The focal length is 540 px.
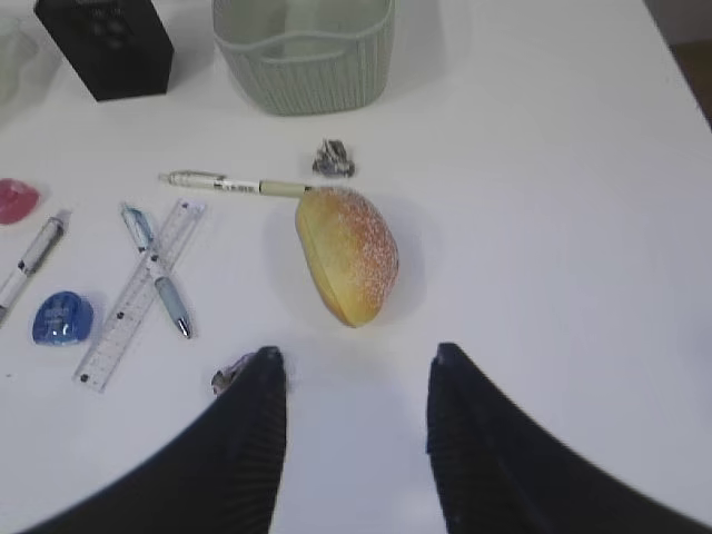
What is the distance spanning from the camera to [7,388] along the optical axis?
0.395m

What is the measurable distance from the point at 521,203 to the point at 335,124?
181 millimetres

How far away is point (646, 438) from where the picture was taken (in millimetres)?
332

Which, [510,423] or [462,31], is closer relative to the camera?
[510,423]

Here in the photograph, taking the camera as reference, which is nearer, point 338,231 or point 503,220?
point 338,231

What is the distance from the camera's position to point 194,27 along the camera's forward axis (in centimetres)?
59.7

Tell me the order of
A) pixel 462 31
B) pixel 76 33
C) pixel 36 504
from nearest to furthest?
pixel 36 504
pixel 76 33
pixel 462 31

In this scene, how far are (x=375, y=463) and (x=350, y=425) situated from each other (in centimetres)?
2.8

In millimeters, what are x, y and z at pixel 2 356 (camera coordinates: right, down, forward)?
(-264, 83, 409)

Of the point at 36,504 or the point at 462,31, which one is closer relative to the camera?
the point at 36,504

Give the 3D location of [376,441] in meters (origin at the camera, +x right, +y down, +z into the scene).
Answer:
(0.012, 0.125, 0.349)

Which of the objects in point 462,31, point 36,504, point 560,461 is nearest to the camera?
point 560,461

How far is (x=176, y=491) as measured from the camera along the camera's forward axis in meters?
0.068

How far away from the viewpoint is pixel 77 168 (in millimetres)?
503

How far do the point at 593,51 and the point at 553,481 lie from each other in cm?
52.2

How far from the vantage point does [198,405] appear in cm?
37.3

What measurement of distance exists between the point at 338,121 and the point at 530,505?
458mm

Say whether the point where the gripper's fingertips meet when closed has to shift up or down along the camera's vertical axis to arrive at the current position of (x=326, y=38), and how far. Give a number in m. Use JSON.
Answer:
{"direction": "up", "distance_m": 0.182}

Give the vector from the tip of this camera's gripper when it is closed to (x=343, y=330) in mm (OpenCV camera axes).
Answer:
(-9, 35, 268)

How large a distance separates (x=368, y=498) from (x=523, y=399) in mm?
115

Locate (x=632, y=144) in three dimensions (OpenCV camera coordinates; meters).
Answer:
(0.223, -0.082, 0.446)

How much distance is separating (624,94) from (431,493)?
366 mm

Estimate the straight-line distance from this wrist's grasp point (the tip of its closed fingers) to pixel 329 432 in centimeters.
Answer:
25.3

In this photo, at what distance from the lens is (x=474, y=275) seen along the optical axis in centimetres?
40.0

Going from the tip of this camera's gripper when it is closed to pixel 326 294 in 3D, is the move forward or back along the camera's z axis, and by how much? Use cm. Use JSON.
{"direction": "forward", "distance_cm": 23.6}

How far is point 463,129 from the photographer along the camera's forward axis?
0.475 metres

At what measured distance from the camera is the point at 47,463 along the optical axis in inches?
14.35
